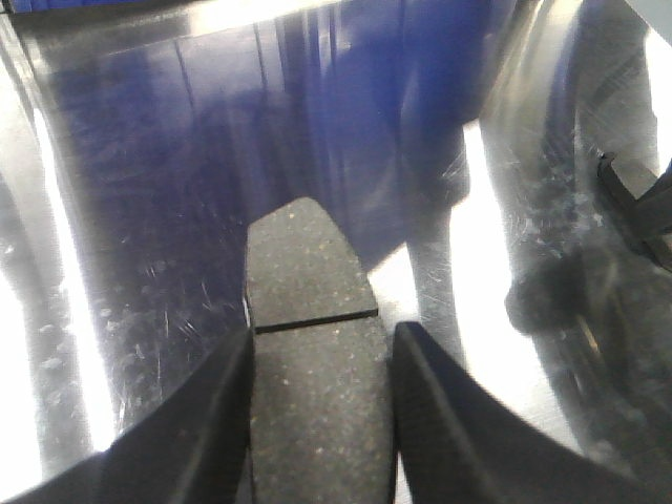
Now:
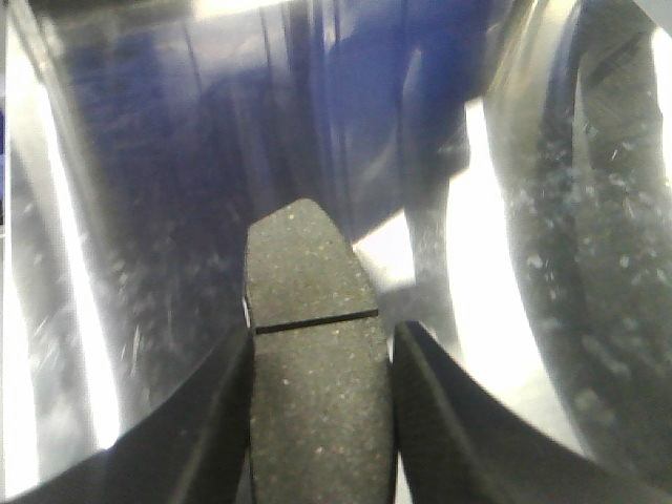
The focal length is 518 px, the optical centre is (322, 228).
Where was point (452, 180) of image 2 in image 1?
[453, 210]
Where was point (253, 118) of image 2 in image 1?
[248, 145]
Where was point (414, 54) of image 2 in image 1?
[411, 72]
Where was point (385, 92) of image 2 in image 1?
[384, 115]
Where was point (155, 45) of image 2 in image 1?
[146, 67]
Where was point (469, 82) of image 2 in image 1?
[468, 103]
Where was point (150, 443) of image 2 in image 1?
on the gripper
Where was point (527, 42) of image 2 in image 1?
[529, 59]
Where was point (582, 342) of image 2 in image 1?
[591, 384]
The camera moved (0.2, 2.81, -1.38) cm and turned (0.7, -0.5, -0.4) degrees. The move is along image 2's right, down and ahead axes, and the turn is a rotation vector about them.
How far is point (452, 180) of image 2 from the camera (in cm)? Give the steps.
In image 1: (453, 210)
Lens distortion: small
With the camera's turn undone = (453, 210) rotated by (-0.7, 0.5, 0.4) degrees = (458, 217)
Parallax in y = 217 - 180 = 37 px
Pixels from centre = 217 - 228 = -11 px
Depth = (focal length * move down - pixels from centre * move ahead) / parallax = (518 * 2.81 - (-11) * (-1.38)) / 37 = (1455.58 - 15.18) / 37 = 1440.4 / 37 = 38.9 cm
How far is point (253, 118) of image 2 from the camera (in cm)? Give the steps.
In image 1: (248, 145)
Lens distortion: small
With the camera's turn undone = (248, 145) rotated by (-0.7, 0.5, 0.4) degrees = (253, 151)
Parallax in y = 151 - 118 = 33 px
Pixels from centre = 151 - 228 = -77 px
Depth = (focal length * move down - pixels from centre * move ahead) / parallax = (518 * 2.81 - (-77) * (-1.38)) / 33 = (1455.58 - 106.26) / 33 = 1349.32 / 33 = 40.9 cm
